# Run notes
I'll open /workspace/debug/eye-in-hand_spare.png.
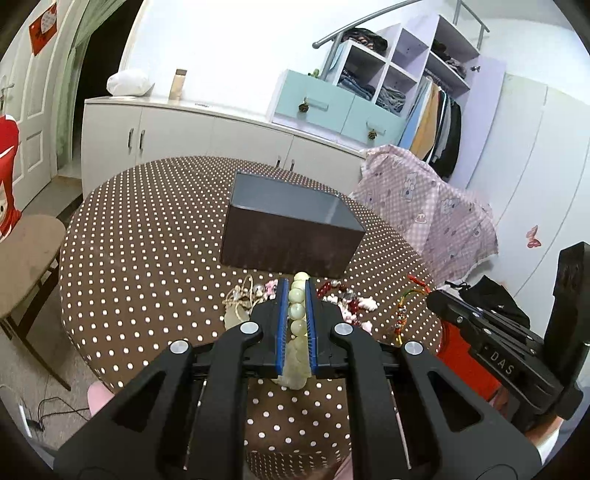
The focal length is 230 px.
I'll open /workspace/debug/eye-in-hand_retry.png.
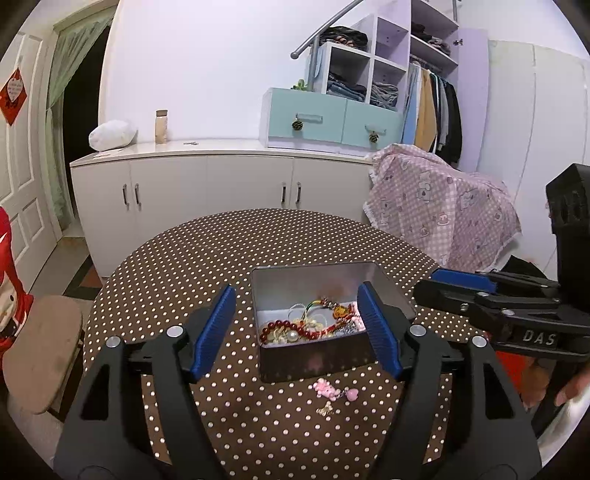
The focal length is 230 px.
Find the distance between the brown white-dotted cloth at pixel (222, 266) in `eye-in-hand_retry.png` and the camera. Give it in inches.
12.5 in
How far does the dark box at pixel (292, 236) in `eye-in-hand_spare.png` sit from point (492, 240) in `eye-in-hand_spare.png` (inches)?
49.7 in
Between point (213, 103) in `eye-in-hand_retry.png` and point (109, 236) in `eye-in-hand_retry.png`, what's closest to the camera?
Point (109, 236) in `eye-in-hand_retry.png`
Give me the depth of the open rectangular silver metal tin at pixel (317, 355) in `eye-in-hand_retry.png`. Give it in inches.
6.3 in
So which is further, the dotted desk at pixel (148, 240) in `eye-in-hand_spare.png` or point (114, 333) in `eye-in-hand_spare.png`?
The dotted desk at pixel (148, 240) in `eye-in-hand_spare.png`
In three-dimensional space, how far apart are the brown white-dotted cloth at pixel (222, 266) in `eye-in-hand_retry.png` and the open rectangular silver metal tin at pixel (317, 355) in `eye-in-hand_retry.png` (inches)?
8.1 in
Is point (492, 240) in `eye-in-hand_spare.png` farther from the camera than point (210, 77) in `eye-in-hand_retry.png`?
No
